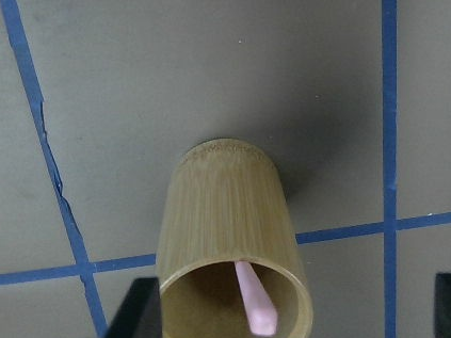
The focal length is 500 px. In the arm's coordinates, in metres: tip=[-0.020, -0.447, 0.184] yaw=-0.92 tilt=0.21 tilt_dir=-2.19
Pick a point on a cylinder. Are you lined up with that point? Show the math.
Cylinder: pixel (226, 214)
Going straight down, the gripper lands at: (256, 109)
Offset right in the image ~ -0.022 m
Offset up in the image ~ -0.029 m
Image right, in the arm's axes = (cos(yaw), sin(yaw)) = (cos(-0.92), sin(-0.92)) = (0.606, -0.796)
Image up, in the arm's axes = (-sin(yaw), cos(yaw)) = (0.796, 0.606)
Move = offset right * image right + offset up * image up = -0.022 * (0.606, -0.796) + (-0.029) * (0.796, 0.606) = (-0.036, 0.000) m
Target = tip + move = (-0.020, -0.447) + (-0.036, 0.000) = (-0.056, -0.447) m
Distance to move = sqrt((-0.036)**2 + 0.000**2) = 0.036 m
Lined up (within 0.02 m)? 0.036 >= 0.02, so no
